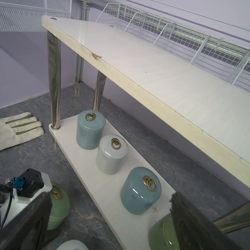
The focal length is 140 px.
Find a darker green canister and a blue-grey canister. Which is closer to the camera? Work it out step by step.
Darker green canister: at (160, 234), depth ≈ 26.0 cm
Blue-grey canister: at (90, 131), depth ≈ 37.4 cm
Depths: 26.0 < 37.4
Closer: darker green canister
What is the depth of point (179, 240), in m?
0.083
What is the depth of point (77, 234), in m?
0.330
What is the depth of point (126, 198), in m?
0.317
